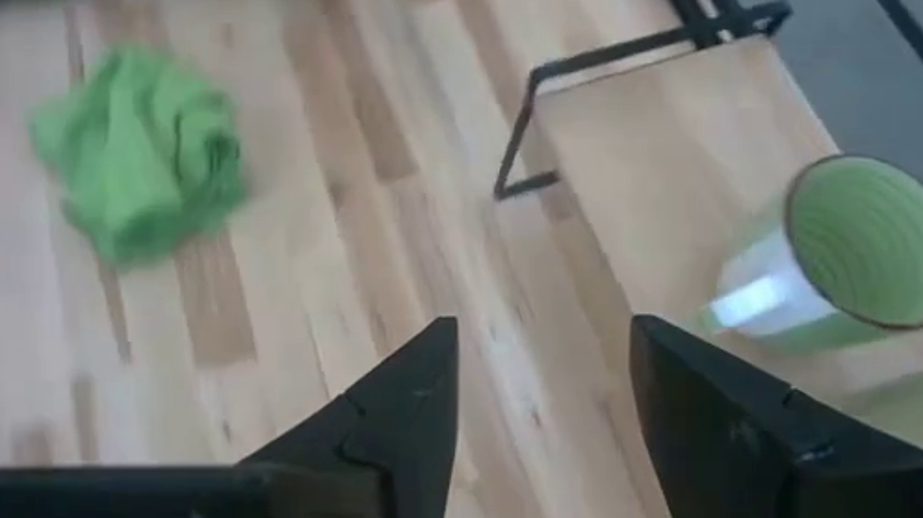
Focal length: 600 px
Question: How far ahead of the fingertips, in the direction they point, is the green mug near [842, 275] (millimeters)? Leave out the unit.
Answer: 190

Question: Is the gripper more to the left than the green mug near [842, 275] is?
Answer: yes

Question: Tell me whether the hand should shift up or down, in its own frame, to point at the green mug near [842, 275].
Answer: down

